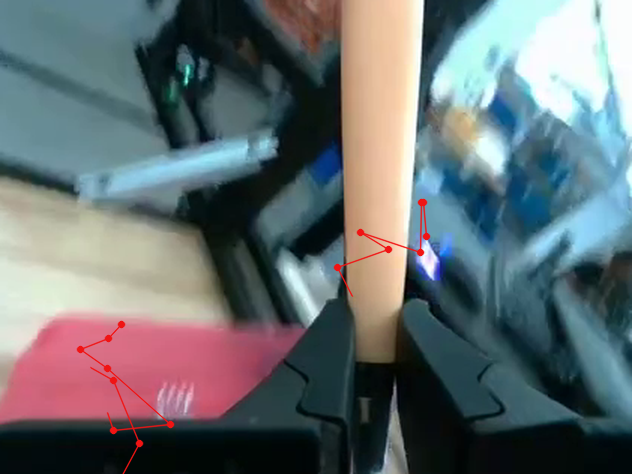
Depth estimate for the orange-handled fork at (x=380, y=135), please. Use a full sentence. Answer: From the viewpoint of this photo, the orange-handled fork at (x=380, y=135) is 0.085 meters away.
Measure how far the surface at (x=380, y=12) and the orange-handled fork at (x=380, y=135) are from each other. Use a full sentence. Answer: The actual distance between the surface at (x=380, y=12) and the orange-handled fork at (x=380, y=135) is close to 0.020 meters.
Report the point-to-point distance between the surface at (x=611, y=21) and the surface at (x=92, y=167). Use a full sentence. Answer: A string stretched from the surface at (x=611, y=21) to the surface at (x=92, y=167) would measure 3.290 meters.
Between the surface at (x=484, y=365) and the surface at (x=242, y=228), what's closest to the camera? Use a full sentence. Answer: Comparing the surface at (x=484, y=365) with the surface at (x=242, y=228), the nearer to the camera is the surface at (x=484, y=365).
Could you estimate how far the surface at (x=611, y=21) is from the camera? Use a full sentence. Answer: From where the picture was taken, the surface at (x=611, y=21) is about 2.795 meters away.
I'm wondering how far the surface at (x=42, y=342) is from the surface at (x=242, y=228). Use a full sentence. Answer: The real-world distance between the surface at (x=242, y=228) and the surface at (x=42, y=342) is approximately 0.251 meters.
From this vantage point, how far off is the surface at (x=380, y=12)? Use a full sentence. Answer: The distance between the camera and the surface at (x=380, y=12) comes out to 0.079 meters.
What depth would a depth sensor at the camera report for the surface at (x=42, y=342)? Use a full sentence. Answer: In camera coordinates, the surface at (x=42, y=342) has a depth of 0.196 meters.
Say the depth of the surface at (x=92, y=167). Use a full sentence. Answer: The distance between the lens and the surface at (x=92, y=167) is 0.391 meters.
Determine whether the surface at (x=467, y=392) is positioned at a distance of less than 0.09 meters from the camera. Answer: yes
